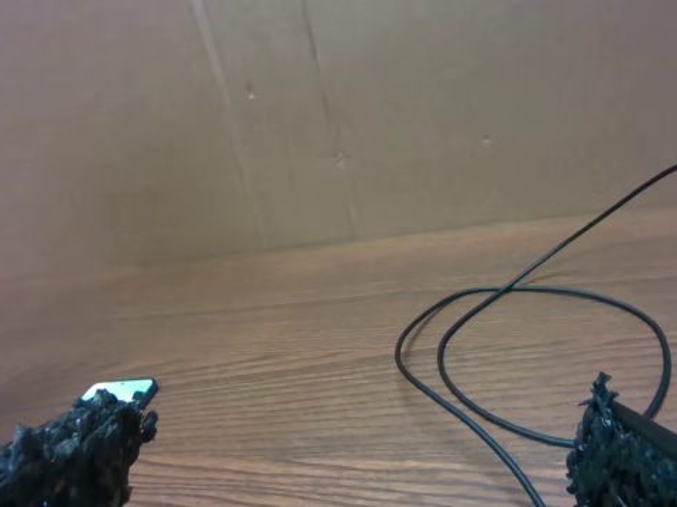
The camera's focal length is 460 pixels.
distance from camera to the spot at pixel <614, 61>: 49 cm
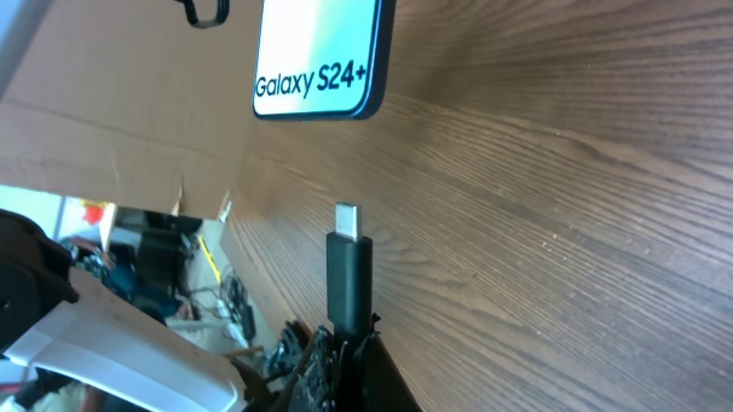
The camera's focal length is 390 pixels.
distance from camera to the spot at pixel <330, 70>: 13 cm
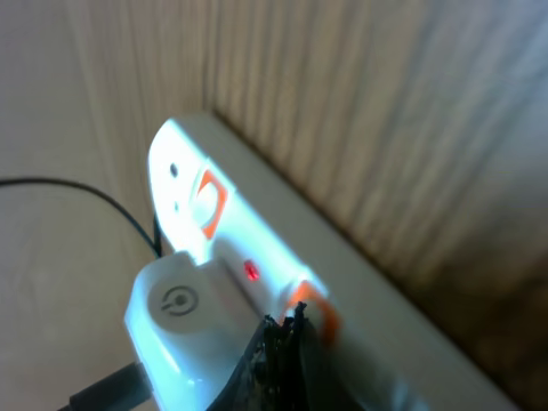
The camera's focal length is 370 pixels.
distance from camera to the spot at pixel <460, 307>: 8 cm
